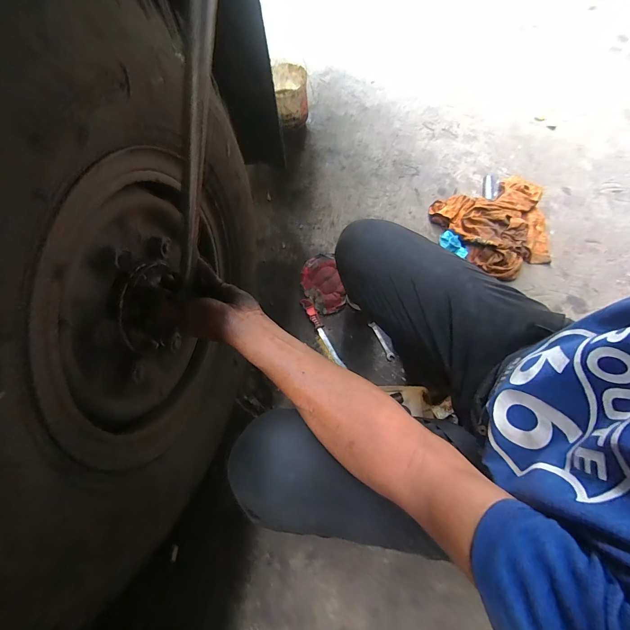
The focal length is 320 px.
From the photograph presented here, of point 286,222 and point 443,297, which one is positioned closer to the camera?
point 443,297

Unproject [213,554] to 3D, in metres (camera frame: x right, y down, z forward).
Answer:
(-0.227, 0.533, 0.704)

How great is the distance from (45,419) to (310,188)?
940 millimetres

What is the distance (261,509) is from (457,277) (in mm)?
385

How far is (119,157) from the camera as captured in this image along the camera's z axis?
12.84 inches

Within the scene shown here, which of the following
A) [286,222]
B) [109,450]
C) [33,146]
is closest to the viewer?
[33,146]

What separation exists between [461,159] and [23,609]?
1.31 meters

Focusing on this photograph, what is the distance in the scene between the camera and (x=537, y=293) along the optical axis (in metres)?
0.88

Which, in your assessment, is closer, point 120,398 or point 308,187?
point 120,398

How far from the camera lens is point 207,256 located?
57.7cm

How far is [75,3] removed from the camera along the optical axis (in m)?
0.24

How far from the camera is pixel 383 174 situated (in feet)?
3.40

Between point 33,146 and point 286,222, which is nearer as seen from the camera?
point 33,146

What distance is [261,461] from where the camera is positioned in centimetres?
32.5

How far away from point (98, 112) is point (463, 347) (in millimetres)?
492

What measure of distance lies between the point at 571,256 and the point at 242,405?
39.65 inches

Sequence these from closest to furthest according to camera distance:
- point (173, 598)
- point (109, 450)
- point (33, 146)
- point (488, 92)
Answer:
1. point (33, 146)
2. point (109, 450)
3. point (173, 598)
4. point (488, 92)

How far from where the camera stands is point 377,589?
0.65 metres

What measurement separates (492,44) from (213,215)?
112.8cm

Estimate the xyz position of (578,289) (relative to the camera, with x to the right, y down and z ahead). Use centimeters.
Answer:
(72.7, -7.1, 87.3)

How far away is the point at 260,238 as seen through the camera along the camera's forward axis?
3.165 feet

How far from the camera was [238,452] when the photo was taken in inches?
14.11

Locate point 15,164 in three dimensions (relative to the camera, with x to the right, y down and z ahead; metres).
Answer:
(-0.195, -0.098, 0.206)
